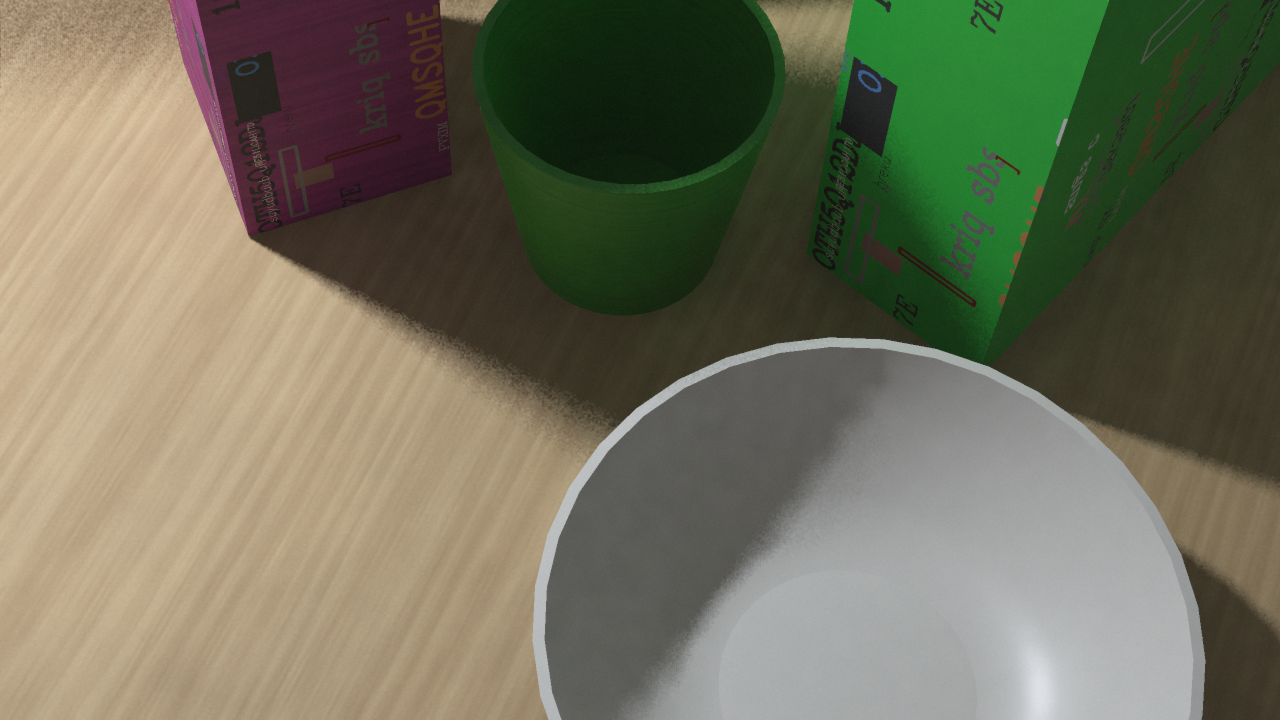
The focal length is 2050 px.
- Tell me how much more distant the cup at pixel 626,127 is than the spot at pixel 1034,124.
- That's about 4.8 inches.
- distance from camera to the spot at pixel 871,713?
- 21.5 inches, roughly.
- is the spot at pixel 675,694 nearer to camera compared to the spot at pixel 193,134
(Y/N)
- Y.
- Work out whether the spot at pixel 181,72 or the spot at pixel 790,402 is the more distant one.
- The spot at pixel 181,72, I'd say.
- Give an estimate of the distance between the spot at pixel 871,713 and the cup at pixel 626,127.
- I get 7.8 inches.
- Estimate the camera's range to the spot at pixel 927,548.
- 22.4 inches.
